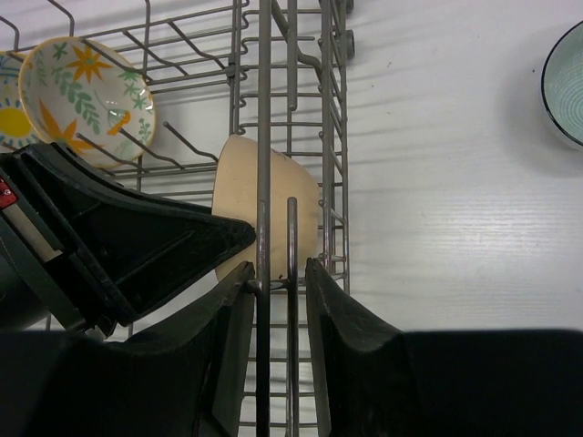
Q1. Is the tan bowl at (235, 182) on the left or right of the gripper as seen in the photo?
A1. Left

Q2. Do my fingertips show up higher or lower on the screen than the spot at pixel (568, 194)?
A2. Lower

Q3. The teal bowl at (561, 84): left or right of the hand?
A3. Right

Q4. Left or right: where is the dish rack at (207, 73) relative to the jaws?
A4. Left

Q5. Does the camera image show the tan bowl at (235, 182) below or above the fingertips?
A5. Above

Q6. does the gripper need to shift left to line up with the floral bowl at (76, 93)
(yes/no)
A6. Yes

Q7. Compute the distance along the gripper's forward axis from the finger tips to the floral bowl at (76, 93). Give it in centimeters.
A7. Approx. 25.2 cm

